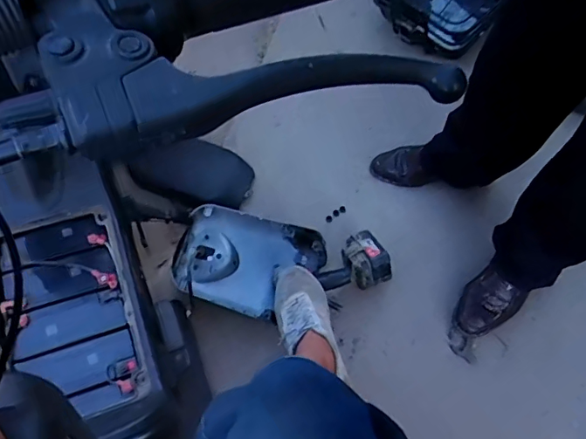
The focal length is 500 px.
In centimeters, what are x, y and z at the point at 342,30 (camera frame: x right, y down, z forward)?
(13.0, -49.4, 131.5)

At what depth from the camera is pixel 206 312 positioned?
1.05 m

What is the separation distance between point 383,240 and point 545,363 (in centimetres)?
39.5

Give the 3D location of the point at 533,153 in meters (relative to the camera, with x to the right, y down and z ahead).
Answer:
(0.439, -0.121, 0.919)

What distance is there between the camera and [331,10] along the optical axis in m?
1.29

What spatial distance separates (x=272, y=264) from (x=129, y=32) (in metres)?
0.90

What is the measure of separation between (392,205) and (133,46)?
0.97m

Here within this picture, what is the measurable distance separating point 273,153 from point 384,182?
26.7 centimetres

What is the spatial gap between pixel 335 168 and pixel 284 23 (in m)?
0.44

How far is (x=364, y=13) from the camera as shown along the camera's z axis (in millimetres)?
1276

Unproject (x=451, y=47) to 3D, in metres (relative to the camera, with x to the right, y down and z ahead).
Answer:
(0.364, -0.394, 1.154)

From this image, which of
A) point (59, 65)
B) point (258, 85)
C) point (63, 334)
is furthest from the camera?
point (63, 334)

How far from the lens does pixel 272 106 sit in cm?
118.2

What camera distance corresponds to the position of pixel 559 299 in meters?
1.01

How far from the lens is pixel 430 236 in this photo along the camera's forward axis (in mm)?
1083

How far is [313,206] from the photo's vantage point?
1.16 meters

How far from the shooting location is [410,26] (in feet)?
3.88

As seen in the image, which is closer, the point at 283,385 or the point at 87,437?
the point at 87,437

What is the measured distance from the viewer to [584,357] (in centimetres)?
98.1

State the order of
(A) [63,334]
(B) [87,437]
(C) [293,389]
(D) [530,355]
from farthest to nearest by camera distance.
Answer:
(D) [530,355] → (A) [63,334] → (C) [293,389] → (B) [87,437]

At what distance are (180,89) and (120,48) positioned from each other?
26 millimetres

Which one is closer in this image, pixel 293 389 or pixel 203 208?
pixel 293 389

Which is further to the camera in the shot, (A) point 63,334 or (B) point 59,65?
(A) point 63,334
